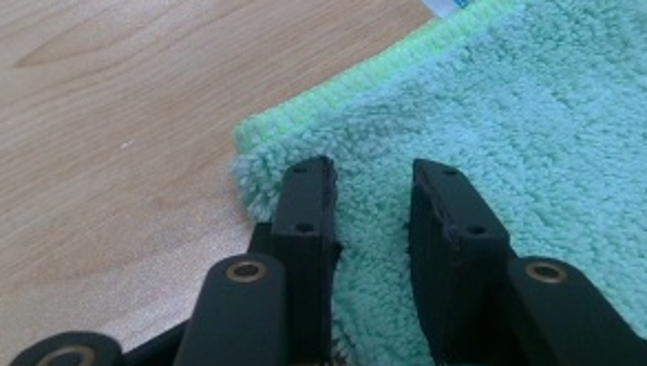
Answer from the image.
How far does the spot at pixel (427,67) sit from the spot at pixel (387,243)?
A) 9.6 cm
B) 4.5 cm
B)
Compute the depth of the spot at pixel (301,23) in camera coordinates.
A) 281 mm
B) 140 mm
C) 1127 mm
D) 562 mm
B)
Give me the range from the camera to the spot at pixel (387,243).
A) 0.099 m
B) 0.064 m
A)
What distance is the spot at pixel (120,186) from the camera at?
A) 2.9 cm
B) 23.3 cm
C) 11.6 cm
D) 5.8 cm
C)
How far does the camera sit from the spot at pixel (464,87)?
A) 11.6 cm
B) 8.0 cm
A)
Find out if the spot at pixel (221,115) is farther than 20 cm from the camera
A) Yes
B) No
B)
